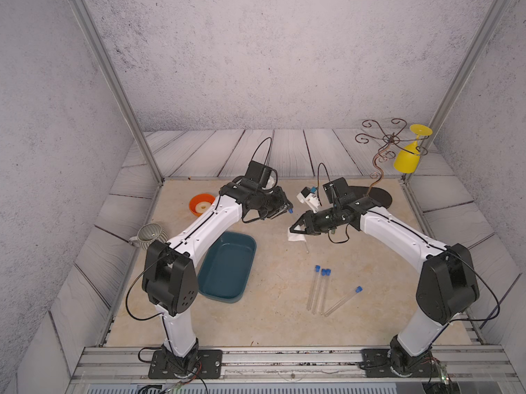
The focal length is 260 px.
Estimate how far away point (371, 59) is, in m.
0.88
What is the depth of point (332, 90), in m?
0.96
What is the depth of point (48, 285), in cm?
64.1
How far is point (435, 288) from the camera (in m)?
0.46
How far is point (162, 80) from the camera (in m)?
0.92
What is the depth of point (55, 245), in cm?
66.2
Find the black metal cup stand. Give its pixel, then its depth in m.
(390, 142), 0.920 m
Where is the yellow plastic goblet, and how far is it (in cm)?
(406, 160), 98.8 cm
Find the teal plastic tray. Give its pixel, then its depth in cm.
(225, 270), 94.0 cm
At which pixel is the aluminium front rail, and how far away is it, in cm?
(457, 363), 75.8 cm
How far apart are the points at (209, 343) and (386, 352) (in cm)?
51.8
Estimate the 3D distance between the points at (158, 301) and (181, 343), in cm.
18.0
